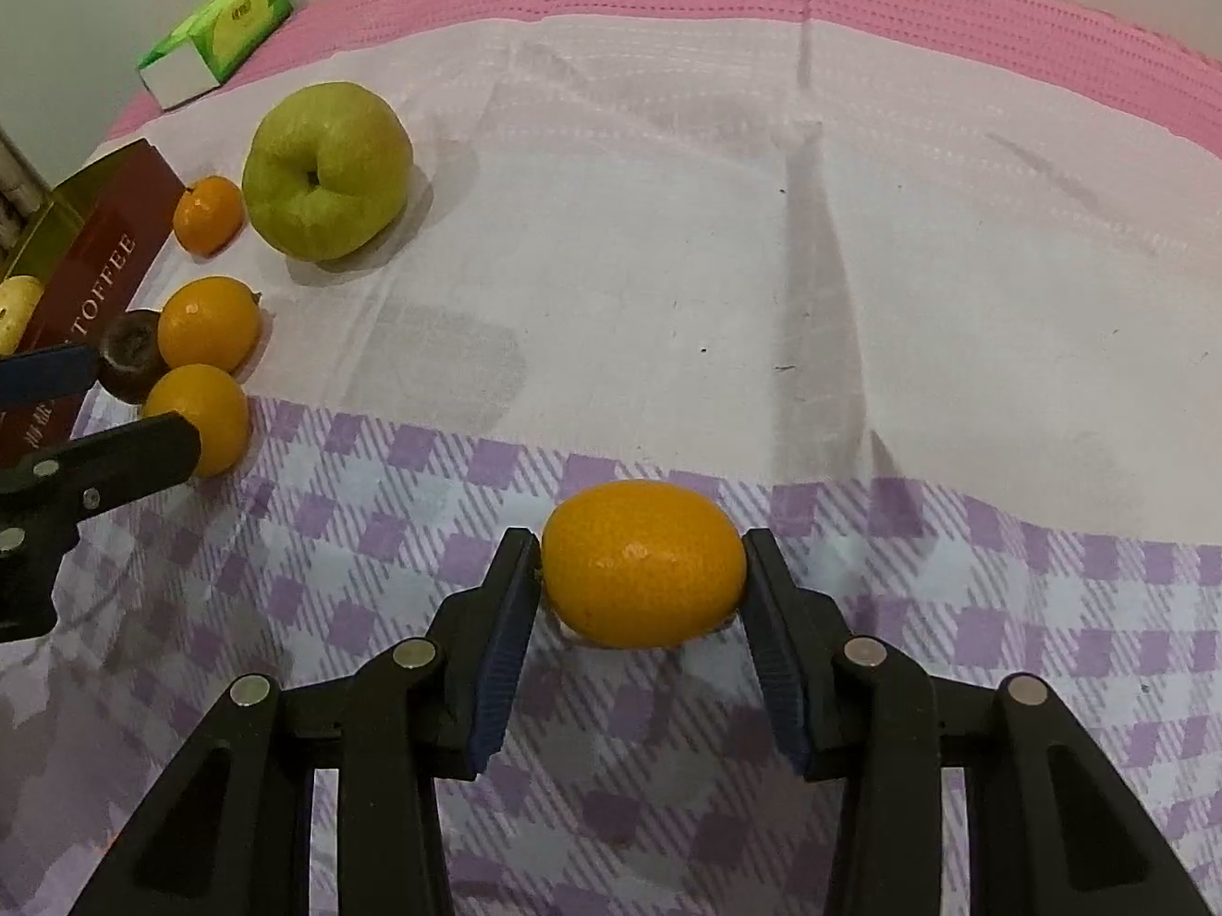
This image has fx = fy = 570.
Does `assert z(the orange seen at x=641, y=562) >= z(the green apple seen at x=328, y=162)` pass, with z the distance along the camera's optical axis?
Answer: no
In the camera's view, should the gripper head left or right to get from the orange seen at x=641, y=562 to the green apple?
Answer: left
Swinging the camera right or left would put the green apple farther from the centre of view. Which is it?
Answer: right
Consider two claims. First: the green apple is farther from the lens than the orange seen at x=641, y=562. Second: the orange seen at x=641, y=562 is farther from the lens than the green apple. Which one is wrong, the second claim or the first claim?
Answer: the second claim
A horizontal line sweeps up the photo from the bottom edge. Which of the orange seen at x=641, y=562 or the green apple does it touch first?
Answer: the orange
